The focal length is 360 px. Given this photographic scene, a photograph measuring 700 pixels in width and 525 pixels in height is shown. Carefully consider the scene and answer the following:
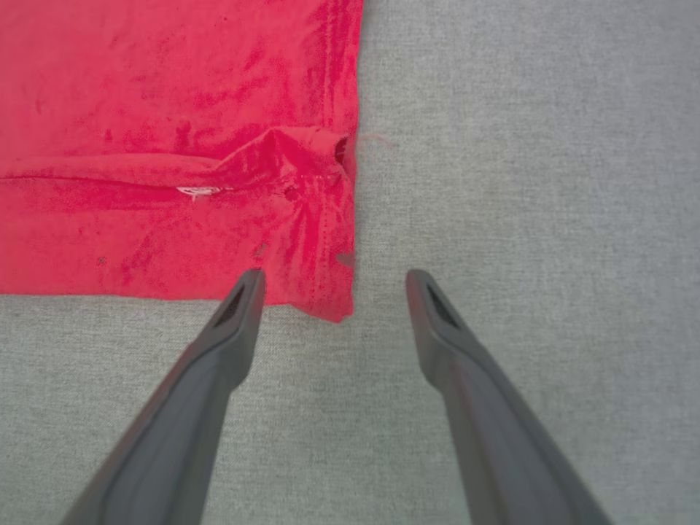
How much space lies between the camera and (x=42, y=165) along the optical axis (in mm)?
164

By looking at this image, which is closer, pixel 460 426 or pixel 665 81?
pixel 460 426

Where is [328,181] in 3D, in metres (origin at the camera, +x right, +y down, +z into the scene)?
(-0.010, -0.036, 0.156)

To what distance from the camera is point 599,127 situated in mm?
180

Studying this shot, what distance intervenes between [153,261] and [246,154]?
65 mm

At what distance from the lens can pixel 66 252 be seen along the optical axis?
0.158 metres

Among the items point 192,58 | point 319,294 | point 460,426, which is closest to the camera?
point 460,426

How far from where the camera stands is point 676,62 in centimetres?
19.0

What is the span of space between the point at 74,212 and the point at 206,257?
0.072 meters

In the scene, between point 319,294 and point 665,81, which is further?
point 665,81

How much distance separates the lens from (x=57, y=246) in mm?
159

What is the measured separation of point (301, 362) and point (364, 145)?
0.350 ft

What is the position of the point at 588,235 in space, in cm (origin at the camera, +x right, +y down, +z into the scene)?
(11.2, -1.3, 17.1)

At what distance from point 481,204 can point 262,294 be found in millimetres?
117

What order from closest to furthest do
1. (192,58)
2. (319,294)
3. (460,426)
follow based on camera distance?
(460,426), (319,294), (192,58)

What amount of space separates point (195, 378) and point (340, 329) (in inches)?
3.79

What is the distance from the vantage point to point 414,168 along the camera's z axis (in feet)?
0.564

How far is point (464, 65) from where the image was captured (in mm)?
182

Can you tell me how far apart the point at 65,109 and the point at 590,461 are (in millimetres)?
306

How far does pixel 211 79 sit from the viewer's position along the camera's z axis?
6.95 inches

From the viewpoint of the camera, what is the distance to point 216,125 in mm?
170

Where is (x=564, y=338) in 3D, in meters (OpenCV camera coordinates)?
(0.097, 0.034, 0.164)

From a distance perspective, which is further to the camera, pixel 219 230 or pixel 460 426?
pixel 219 230
